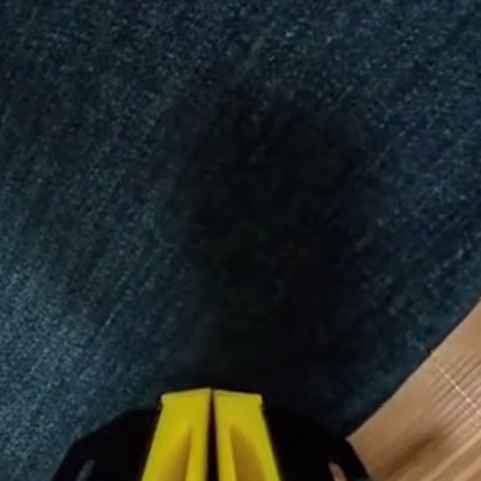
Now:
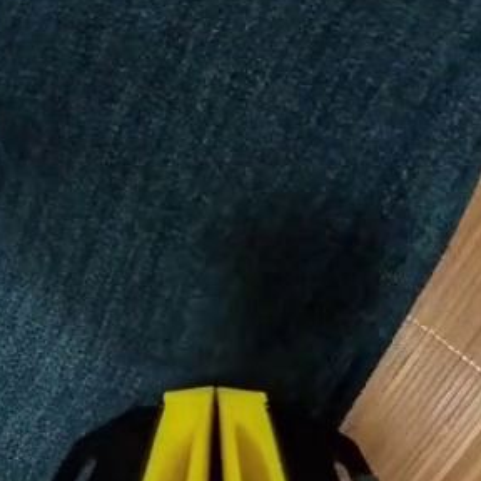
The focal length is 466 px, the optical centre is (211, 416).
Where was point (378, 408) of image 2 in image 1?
[367, 422]
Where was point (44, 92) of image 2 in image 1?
[71, 61]
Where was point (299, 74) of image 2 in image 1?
[373, 107]
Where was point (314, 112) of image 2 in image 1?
[380, 155]
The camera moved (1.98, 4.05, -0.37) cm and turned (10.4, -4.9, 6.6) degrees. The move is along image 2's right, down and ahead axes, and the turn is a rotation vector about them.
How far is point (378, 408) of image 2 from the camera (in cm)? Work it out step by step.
Same point in image 1: (367, 422)
Lens distortion: too large to triangulate
Depth ≈ 23.9 cm
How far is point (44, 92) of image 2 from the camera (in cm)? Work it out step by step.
Same point in image 1: (71, 61)
Lens distortion: too large to triangulate
Depth ≈ 15.5 cm
